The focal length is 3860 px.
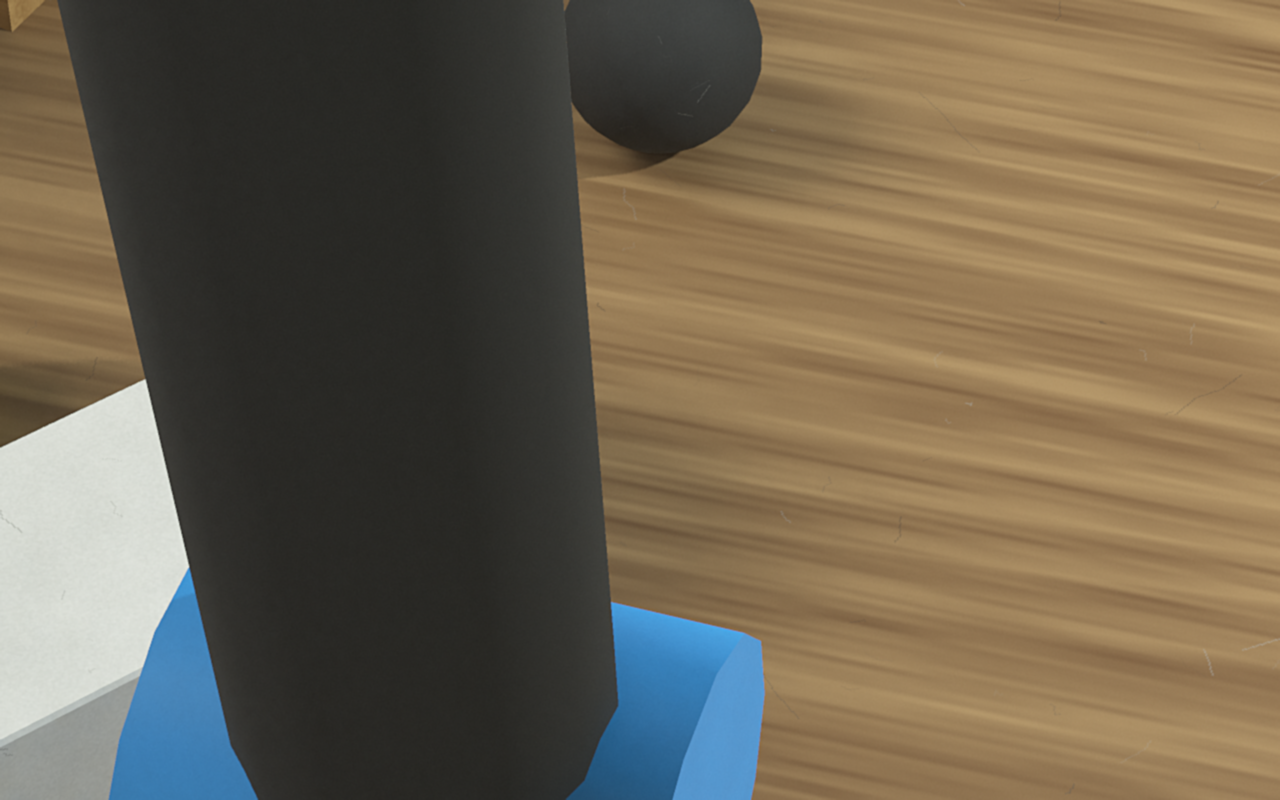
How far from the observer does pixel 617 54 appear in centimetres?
78.3

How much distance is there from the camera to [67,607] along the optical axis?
25.31 inches

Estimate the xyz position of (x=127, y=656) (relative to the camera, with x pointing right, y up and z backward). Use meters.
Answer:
(-0.084, -0.042, -0.635)

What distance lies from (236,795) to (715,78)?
0.327m

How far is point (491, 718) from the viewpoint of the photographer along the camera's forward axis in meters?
0.455

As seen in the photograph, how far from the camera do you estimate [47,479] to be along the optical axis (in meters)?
0.664

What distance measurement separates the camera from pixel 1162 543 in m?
0.732

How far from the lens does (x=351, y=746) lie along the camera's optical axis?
0.457 meters

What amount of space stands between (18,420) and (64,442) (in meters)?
0.086

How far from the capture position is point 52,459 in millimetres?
668

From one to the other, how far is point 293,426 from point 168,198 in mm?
34

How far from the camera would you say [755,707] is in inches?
20.69

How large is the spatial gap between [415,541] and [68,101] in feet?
1.375

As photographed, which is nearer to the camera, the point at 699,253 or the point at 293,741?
the point at 293,741

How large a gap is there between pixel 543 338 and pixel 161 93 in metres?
0.059

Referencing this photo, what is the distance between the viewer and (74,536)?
655 millimetres

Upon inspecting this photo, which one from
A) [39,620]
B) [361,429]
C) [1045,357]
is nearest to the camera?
[361,429]

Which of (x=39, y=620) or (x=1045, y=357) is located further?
(x=1045, y=357)

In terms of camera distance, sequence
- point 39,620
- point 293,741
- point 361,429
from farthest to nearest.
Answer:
point 39,620 → point 293,741 → point 361,429

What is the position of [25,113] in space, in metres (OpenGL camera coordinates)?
(-0.131, 0.061, -0.820)

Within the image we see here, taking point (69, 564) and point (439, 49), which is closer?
point (439, 49)

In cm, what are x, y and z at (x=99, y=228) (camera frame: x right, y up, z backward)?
(-11.1, 3.5, -79.4)

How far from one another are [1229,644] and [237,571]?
319 millimetres
